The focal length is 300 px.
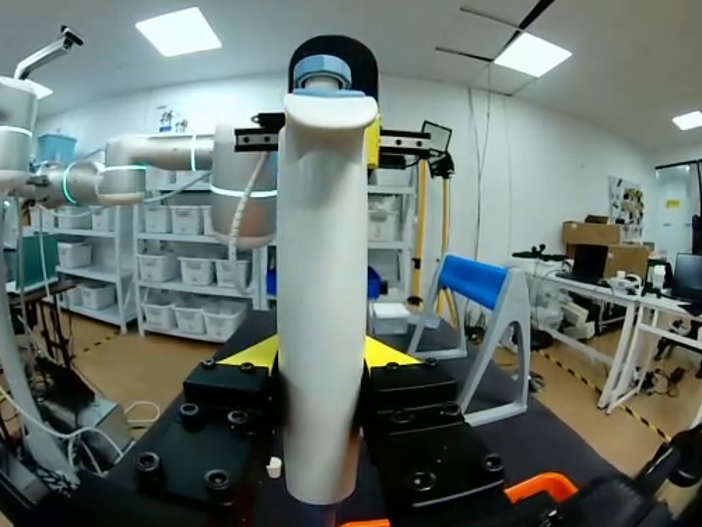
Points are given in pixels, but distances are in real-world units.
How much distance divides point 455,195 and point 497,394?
250.8cm

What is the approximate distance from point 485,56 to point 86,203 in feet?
9.77

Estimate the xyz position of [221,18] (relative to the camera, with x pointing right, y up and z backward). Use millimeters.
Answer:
(-937, 1821, -1483)

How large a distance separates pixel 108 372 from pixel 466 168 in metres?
3.58

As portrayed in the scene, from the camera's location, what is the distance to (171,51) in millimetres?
1723

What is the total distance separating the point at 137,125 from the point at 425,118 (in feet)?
10.34

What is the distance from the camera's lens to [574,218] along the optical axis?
288.1 cm

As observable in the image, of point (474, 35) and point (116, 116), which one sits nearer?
point (474, 35)

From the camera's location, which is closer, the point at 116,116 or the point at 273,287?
the point at 273,287

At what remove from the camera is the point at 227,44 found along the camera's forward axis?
1.85 m

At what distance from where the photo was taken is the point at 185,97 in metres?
2.40

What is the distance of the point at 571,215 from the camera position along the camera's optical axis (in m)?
2.87

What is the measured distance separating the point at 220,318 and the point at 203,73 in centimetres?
242.4

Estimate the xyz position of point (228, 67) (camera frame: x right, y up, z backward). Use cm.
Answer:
(-118.1, 191.6, -225.7)

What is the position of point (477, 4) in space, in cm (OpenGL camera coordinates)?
(96.4, 174.4, -131.9)

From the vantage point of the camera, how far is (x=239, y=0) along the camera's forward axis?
4.293ft

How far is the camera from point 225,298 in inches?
97.75

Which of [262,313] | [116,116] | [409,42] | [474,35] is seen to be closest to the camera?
[262,313]

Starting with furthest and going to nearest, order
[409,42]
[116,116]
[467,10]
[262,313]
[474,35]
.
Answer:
[116,116] → [409,42] → [474,35] → [467,10] → [262,313]

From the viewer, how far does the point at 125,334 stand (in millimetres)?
2092

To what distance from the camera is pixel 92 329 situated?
200.1cm

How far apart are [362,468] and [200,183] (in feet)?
7.54

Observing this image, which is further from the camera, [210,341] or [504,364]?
[210,341]
